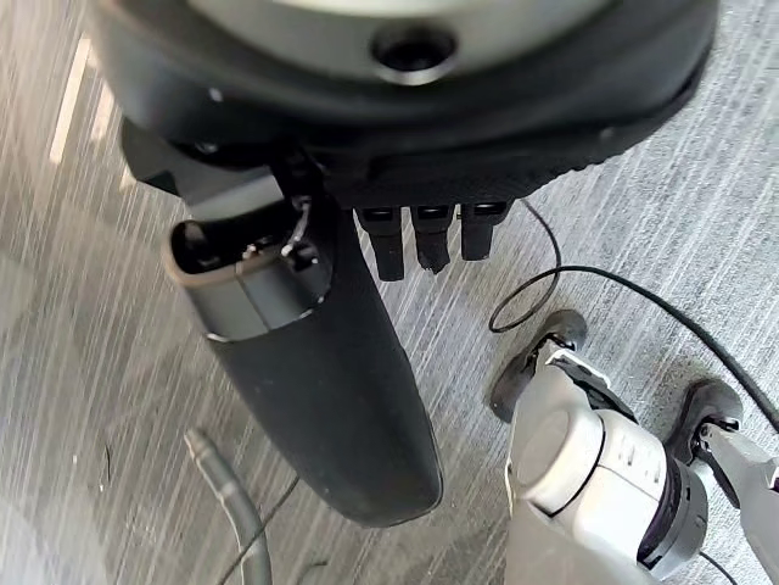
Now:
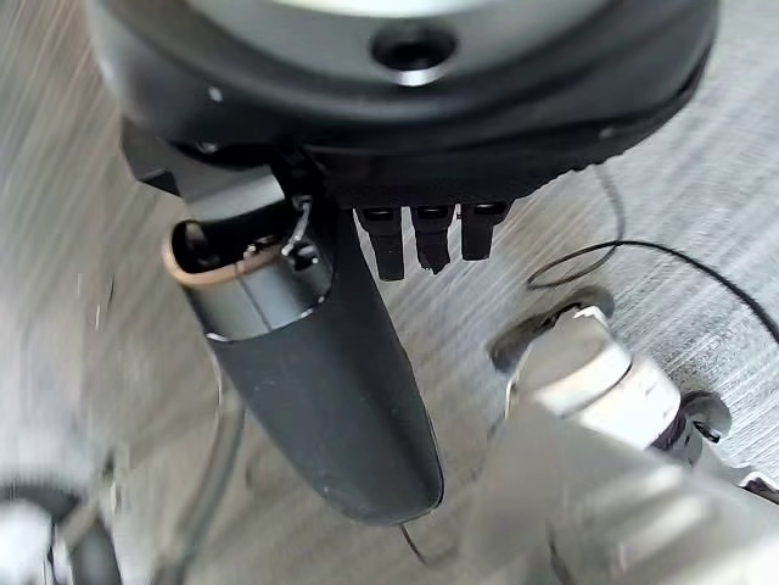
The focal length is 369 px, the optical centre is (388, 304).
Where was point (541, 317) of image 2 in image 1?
[523, 356]
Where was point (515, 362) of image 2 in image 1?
[511, 411]
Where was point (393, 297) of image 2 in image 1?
hidden
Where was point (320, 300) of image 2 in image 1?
on the gripper
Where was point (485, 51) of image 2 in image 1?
on the gripper
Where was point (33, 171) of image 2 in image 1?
[2, 356]
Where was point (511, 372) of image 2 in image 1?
[516, 417]
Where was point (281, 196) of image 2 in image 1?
on the gripper
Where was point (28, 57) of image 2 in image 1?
out of view
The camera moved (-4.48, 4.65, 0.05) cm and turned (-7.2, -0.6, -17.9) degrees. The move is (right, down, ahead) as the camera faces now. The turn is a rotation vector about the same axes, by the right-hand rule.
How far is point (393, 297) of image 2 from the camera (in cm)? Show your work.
Match in image 1: hidden, so can't triangulate
Depth by eye ~ 63.1 cm
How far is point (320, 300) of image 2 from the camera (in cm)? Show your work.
Match in image 1: it moves with the camera, so can't triangulate
Depth by eye ~ 6.6 cm
